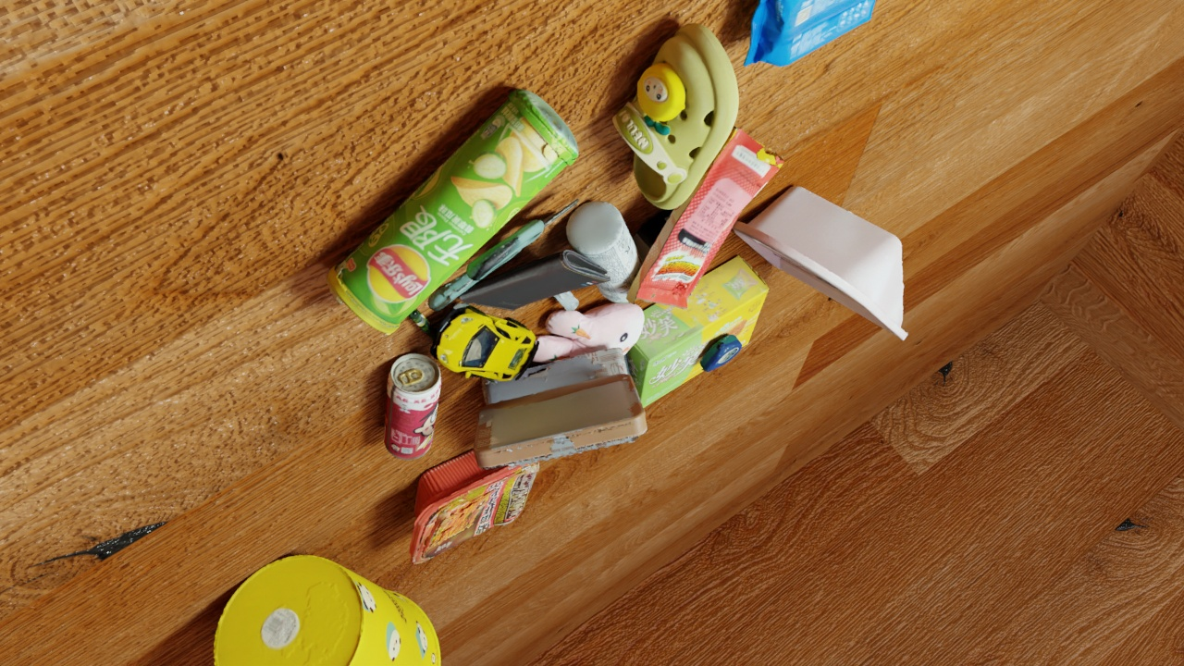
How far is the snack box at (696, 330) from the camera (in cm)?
119.1
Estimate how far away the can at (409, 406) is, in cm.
89.4
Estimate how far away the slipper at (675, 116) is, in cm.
75.0
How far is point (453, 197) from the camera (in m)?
0.636
